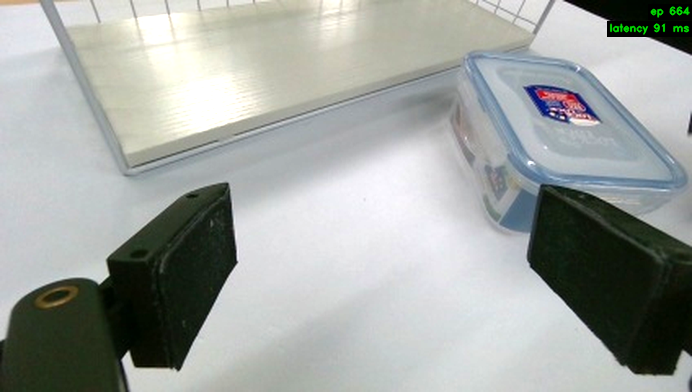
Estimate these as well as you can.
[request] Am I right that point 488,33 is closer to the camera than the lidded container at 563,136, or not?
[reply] Nope
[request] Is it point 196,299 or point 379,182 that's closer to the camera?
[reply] Point 196,299
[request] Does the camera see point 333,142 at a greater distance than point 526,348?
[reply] Yep
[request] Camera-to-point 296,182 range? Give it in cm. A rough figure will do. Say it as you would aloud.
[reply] Twenty-one centimetres
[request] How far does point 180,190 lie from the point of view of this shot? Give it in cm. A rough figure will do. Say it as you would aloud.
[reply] Nineteen centimetres
